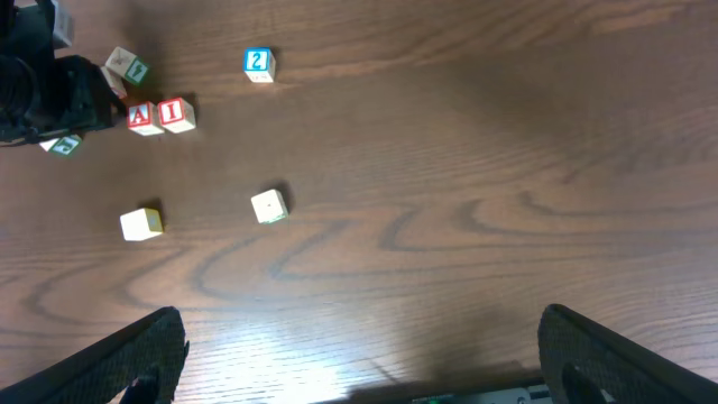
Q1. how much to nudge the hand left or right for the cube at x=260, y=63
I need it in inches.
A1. 4.6 in to the left.

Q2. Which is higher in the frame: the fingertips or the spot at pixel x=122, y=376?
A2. The fingertips.

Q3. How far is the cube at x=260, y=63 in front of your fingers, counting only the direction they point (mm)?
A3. 395 mm.

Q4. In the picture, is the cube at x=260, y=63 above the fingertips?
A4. Yes.

